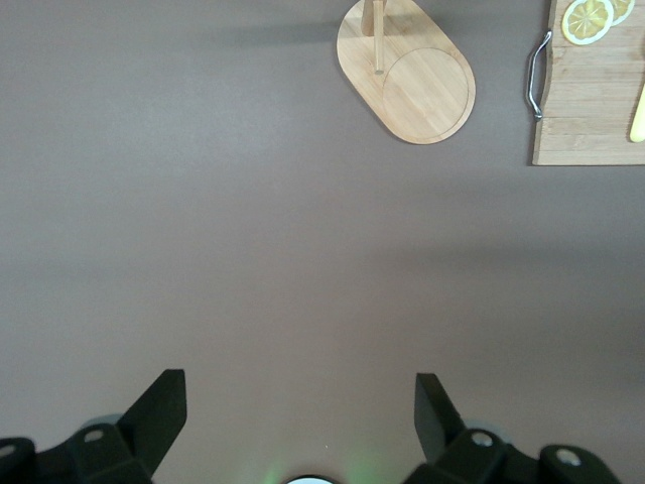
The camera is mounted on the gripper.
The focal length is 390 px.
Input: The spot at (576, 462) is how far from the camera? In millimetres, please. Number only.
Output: 93
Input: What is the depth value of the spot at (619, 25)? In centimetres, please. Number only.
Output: 50.8
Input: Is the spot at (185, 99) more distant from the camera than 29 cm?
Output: Yep.
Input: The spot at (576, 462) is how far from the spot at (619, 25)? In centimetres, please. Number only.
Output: 62.6
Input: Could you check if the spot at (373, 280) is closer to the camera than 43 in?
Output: Yep.
